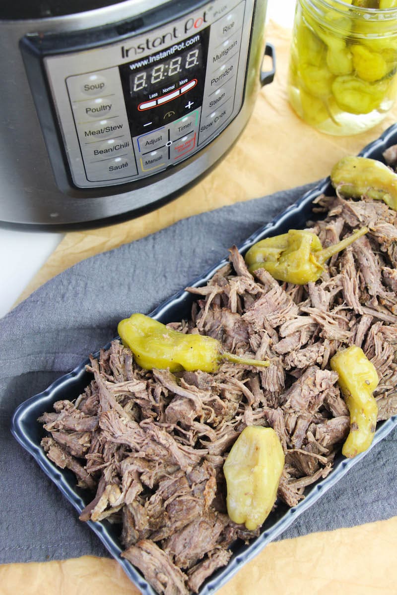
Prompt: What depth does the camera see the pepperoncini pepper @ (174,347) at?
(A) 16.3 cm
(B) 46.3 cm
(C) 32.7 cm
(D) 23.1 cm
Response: B

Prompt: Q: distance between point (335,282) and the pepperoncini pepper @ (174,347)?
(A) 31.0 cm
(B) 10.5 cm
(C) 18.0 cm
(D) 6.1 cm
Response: B

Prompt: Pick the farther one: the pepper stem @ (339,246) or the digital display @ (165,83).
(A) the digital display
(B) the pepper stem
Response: B

